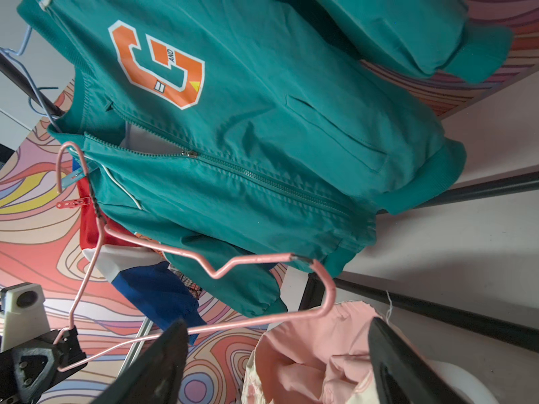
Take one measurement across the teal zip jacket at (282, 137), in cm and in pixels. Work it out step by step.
Actual size ≈ 46.3 cm
Endpoints: (56, 137), (444, 137)
Apparent size = 444 - 56 = 388 px
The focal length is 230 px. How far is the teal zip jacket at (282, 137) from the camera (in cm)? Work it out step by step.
Distance = focal length × actual size / apparent size = 230 × 46.3 / 388 = 27.4 cm
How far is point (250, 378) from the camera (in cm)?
32.7
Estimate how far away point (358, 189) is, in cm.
27.7
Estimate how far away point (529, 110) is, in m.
0.317
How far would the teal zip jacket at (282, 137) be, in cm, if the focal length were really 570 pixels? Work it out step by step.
Distance = focal length × actual size / apparent size = 570 × 46.3 / 388 = 68.0 cm
